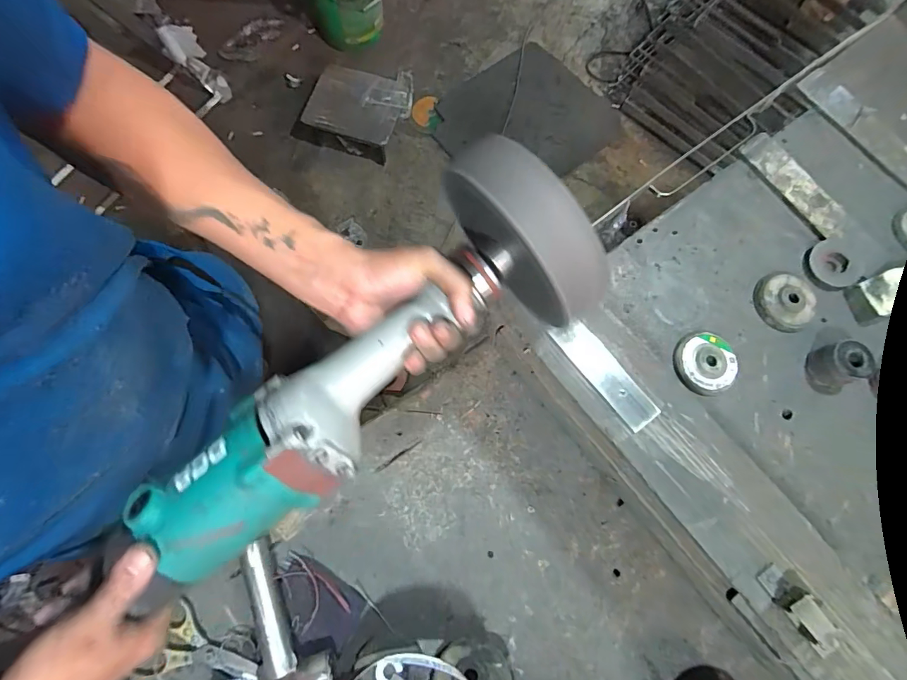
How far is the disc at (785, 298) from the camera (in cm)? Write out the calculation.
Edges: (753, 301), (817, 301)
Actual size ≈ 9.1 cm
Apparent size = 817 - 753 = 64 px
Focal length ≈ 440 px
Distance from the camera = focal length × actual size / apparent size = 440 × 9.1 / 64 = 62.6 cm
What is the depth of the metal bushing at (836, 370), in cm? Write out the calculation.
Edges: (807, 381), (870, 351)
Actual size ≈ 9.3 cm
Apparent size = √((870 - 807)² + (381 - 351)²) = 70 px
Distance from the camera = focal length × actual size / apparent size = 440 × 9.3 / 70 = 58.5 cm
